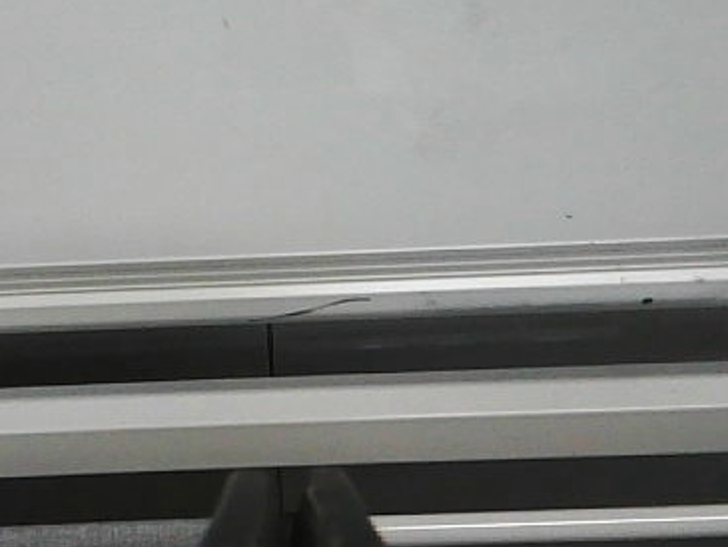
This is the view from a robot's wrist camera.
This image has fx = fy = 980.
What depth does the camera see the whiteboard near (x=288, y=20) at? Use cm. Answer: It's 22.3 cm away.
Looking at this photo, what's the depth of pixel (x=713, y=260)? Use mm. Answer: 272 mm from the camera.
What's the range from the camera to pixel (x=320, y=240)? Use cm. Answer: That's 26.0 cm.
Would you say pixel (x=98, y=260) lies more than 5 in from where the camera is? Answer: yep
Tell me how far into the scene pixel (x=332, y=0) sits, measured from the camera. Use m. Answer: It's 0.221 m away.
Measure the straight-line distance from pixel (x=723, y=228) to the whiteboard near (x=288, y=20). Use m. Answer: 0.127 m or so.
